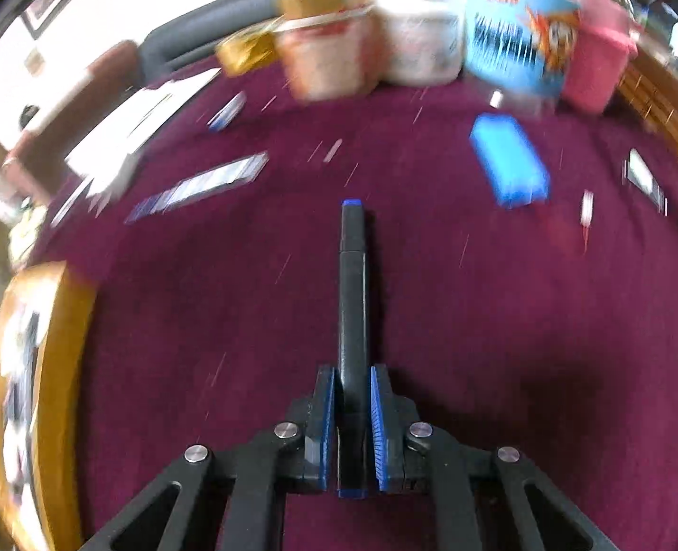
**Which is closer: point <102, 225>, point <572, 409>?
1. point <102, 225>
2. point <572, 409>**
2. point <572, 409>

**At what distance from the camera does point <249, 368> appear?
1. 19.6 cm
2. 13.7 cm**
2. 13.7 cm

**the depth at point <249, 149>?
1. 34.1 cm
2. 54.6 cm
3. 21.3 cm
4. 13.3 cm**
3. 21.3 cm

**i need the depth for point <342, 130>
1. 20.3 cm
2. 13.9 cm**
1. 20.3 cm

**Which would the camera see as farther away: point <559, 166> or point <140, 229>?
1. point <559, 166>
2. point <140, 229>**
2. point <140, 229>

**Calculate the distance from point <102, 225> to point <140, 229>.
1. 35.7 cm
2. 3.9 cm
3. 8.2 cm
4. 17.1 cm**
3. 8.2 cm

